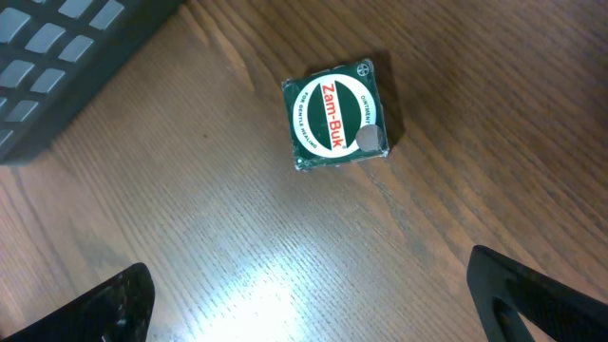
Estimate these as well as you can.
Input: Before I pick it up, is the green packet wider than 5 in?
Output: No
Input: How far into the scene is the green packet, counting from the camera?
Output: 8.1 in
